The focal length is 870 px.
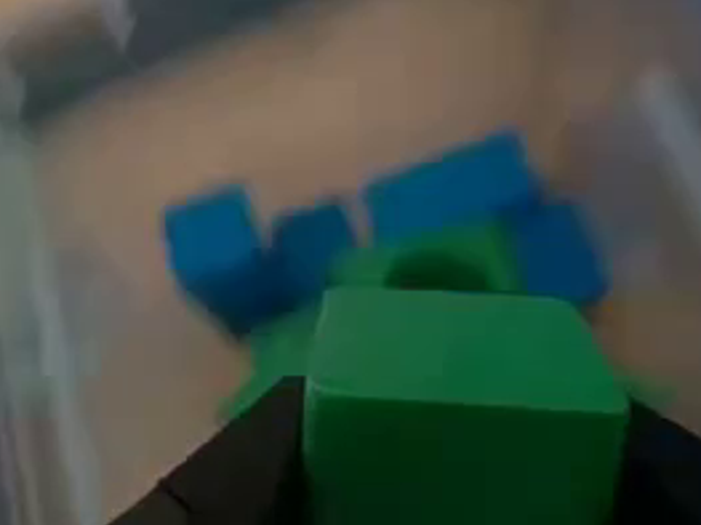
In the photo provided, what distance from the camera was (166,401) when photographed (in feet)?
1.08

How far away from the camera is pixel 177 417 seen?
327 mm

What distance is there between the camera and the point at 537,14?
36.8cm

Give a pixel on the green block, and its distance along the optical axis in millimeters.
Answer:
[457,478], 82 millimeters

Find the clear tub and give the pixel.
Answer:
(302, 179)

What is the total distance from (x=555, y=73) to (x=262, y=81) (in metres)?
0.12

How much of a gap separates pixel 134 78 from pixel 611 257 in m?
0.22

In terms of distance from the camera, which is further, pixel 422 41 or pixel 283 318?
pixel 422 41

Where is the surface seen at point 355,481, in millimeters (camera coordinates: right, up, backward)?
(1, -21, -83)

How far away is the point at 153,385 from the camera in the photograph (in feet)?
1.09

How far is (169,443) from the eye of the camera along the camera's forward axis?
12.70 inches

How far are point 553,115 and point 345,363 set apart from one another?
0.923 feet

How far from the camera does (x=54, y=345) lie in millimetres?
342

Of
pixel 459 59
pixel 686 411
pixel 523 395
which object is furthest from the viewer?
pixel 459 59

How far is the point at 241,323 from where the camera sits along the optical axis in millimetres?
310

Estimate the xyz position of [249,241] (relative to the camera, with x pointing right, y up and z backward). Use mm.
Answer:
(-33, 7, -280)

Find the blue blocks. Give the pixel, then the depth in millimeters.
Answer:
[449,187], 305 millimeters

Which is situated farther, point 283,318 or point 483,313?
point 283,318

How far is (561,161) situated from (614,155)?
0.067 ft

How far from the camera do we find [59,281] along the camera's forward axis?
0.36m
